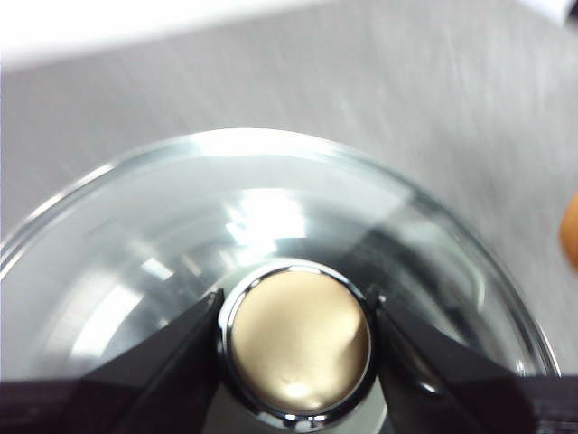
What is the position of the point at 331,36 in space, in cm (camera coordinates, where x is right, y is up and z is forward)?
(6.1, 31.0, 70.4)

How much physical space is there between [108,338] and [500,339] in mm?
162

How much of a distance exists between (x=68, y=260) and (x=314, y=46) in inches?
23.60

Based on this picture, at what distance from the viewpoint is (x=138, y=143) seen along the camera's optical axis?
0.50m

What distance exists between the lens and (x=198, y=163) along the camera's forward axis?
20.1 cm

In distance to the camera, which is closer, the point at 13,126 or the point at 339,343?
the point at 339,343

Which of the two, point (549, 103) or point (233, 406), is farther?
point (549, 103)

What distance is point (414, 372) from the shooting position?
8.8 centimetres

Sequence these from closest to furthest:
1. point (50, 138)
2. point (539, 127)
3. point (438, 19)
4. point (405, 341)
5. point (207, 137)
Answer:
point (405, 341) < point (207, 137) < point (50, 138) < point (539, 127) < point (438, 19)

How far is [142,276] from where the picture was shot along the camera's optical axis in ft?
0.59

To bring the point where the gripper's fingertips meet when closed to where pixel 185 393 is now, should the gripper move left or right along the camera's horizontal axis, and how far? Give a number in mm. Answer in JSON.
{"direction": "left", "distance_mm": 24}

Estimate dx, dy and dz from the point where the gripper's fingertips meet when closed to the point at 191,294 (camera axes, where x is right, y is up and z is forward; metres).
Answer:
(-0.045, -0.006, 0.046)

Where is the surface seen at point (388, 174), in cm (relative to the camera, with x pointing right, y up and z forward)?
(4.8, 2.2, 21.1)

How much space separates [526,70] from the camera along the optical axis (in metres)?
0.71

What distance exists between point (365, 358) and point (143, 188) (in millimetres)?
135

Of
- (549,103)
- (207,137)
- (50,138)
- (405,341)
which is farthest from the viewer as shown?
(549,103)

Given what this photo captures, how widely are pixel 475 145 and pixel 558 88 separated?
25.2 centimetres

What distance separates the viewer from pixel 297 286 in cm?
10.9

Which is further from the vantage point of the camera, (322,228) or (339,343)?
(322,228)

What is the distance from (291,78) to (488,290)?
507 millimetres

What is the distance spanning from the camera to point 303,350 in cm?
10.1

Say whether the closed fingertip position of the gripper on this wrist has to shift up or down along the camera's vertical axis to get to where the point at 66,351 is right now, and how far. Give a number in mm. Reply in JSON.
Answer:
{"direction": "down", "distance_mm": 26}

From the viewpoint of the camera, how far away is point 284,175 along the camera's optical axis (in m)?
0.20

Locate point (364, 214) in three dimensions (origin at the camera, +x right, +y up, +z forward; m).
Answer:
(0.033, 0.001, 0.198)

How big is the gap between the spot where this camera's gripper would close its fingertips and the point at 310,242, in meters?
0.06

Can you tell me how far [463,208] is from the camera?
0.49 m

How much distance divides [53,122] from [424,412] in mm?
546
